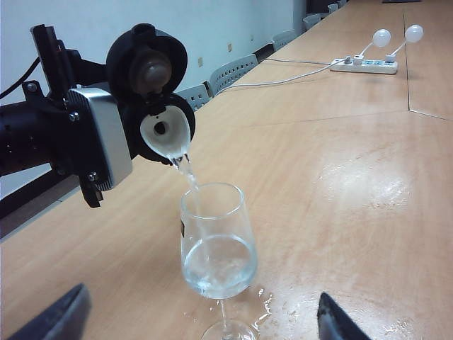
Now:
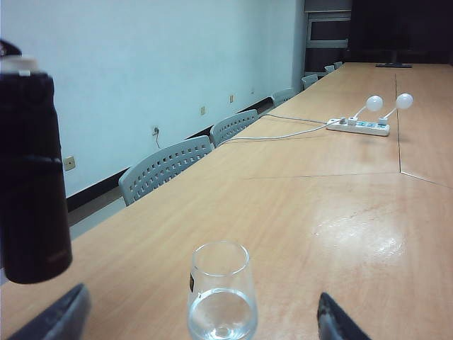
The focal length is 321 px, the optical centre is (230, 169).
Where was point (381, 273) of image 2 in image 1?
[389, 212]
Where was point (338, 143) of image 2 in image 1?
[343, 84]
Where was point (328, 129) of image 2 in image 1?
[332, 70]
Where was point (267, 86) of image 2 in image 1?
[267, 31]
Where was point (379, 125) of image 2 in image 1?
[387, 62]
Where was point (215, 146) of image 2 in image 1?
[213, 96]
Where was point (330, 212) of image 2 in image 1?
[335, 155]
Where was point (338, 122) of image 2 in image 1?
[343, 62]
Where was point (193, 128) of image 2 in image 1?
[191, 81]
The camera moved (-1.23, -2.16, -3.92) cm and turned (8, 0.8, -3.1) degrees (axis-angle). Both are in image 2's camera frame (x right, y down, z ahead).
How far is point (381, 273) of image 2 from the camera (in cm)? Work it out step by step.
In image 1: (389, 212)
Lens distortion: small
Without the rotation = (389, 212) rotated by (-8, -0.8, 3.1) degrees = (384, 267)
Shift in y = 267 - 273 = -6 px, too small to triangulate
Depth by eye ≈ 63.3 cm
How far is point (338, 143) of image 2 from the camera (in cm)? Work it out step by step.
In image 1: (343, 84)
Lens distortion: small
Without the rotation = (343, 84) rotated by (-8, -0.8, 3.1) degrees = (338, 137)
Shift in y = 137 - 143 = -6 px, too small to triangulate
Depth by eye ≈ 140.1 cm
